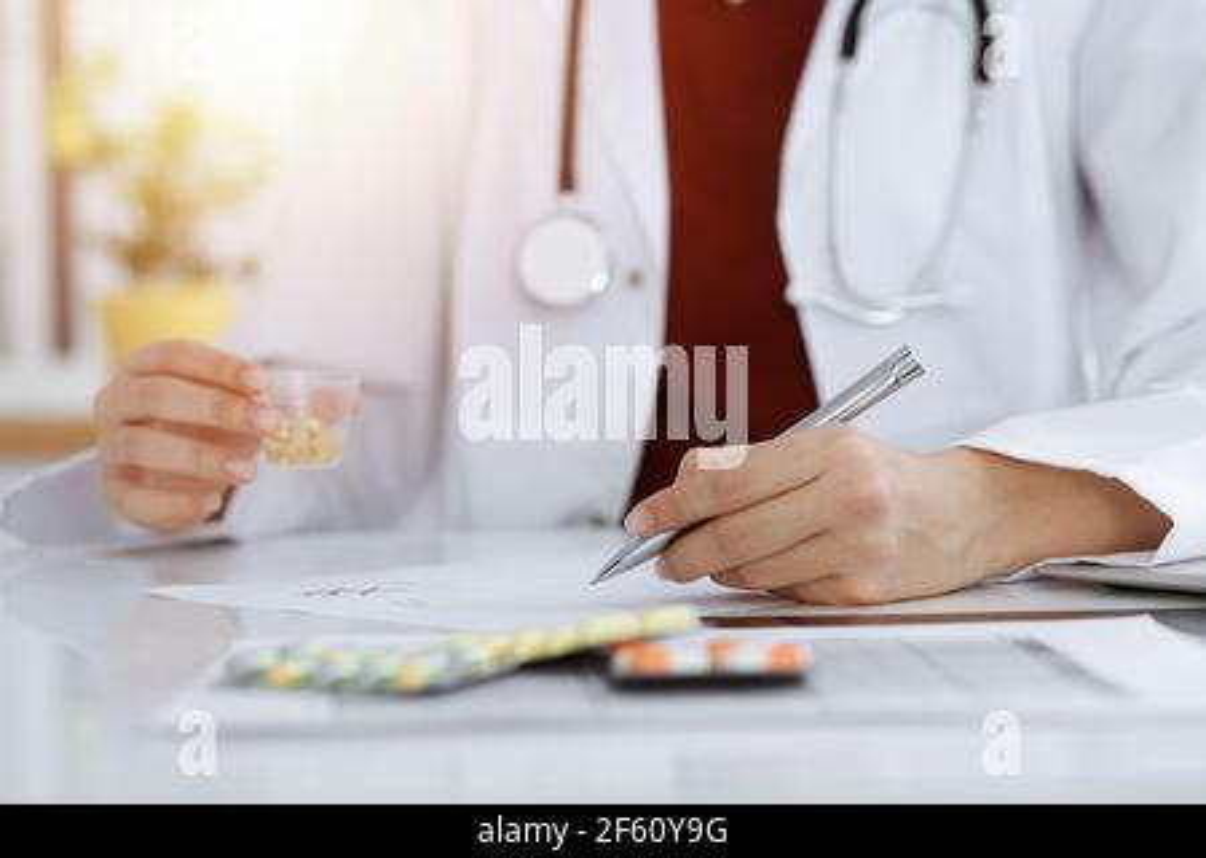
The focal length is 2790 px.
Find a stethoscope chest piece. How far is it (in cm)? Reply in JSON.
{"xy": [564, 261], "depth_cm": 127.0}
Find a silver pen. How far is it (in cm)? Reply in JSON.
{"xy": [818, 419], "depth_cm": 96.0}
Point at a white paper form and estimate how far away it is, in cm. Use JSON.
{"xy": [464, 596], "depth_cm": 96.6}
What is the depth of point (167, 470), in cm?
113.7
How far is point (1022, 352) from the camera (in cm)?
126.0
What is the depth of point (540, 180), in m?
1.308
